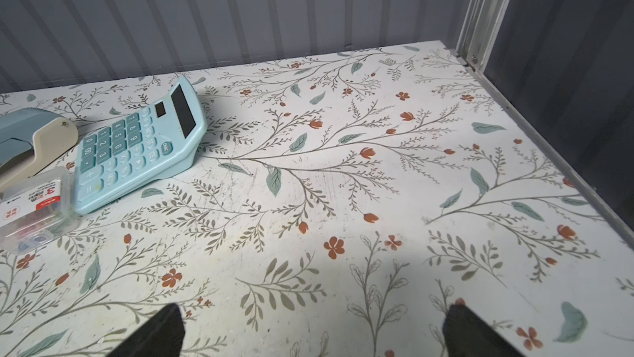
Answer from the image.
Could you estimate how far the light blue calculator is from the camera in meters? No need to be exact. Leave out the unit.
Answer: 0.28
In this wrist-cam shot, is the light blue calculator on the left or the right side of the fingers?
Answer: left
